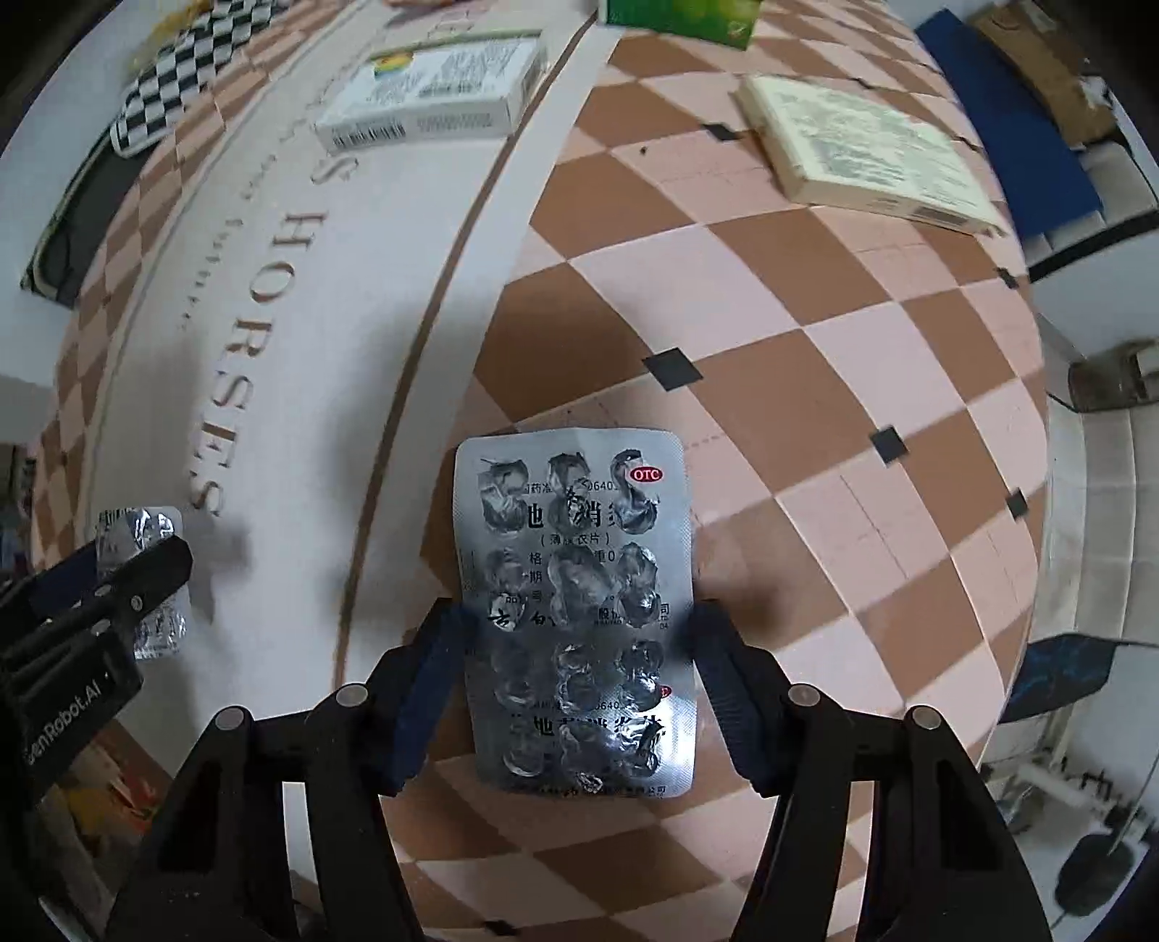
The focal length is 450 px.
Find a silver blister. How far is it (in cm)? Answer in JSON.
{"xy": [573, 524], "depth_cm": 11.5}
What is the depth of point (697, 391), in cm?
13.8
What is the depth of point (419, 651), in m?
0.083
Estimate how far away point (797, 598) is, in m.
0.132
